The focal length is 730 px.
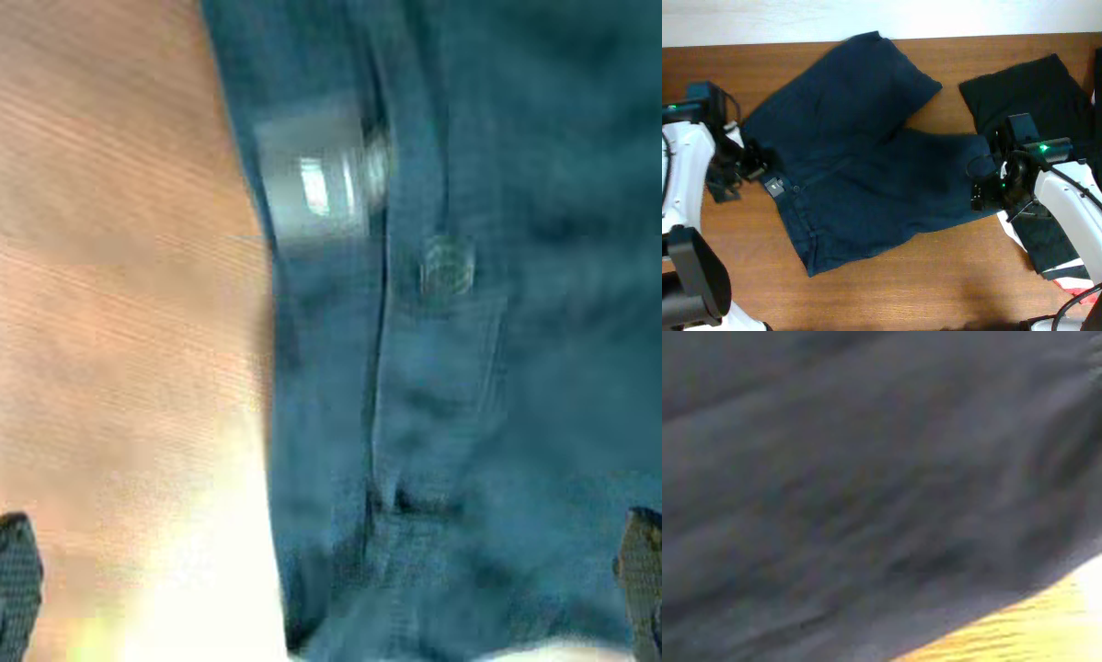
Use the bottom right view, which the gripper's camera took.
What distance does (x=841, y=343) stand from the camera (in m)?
0.169

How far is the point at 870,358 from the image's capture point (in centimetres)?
16.9

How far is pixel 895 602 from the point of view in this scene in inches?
7.22

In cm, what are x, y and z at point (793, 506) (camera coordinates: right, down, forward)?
(-2.1, 0.3, 18.1)

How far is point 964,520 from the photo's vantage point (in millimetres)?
174

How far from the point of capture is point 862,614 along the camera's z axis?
0.185 metres

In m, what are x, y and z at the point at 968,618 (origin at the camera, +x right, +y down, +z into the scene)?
(0.023, 0.031, 0.182)

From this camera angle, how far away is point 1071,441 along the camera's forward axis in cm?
16.1

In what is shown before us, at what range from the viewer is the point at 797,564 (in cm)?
18.3

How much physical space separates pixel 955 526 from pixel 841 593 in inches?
1.33

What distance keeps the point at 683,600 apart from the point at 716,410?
49 millimetres

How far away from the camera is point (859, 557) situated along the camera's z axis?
0.181m

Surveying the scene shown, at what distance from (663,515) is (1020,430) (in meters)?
0.089

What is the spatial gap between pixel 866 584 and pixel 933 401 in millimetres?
48

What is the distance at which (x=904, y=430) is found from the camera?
17.2 centimetres

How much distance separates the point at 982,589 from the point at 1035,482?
3.1cm

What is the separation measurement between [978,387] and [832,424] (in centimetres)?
3.5

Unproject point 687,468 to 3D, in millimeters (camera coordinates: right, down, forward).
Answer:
(-45, -6, 184)
